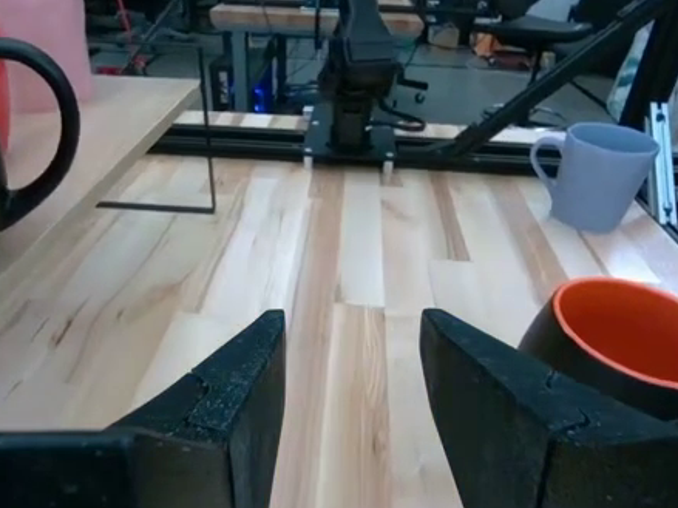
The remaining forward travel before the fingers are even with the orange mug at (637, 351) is 160 millimeters.
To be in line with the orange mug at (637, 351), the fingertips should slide 184 millimeters to the right.
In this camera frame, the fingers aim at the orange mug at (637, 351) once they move down.
